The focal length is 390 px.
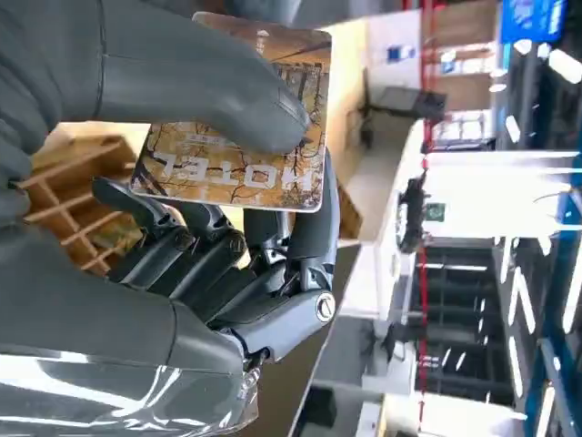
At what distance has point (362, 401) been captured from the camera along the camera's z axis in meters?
2.597

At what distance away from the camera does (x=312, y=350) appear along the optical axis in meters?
0.443

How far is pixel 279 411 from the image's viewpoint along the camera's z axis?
0.380m

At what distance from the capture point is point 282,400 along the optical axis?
0.392 meters

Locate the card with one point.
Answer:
(226, 174)

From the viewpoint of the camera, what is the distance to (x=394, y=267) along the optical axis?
3.189ft
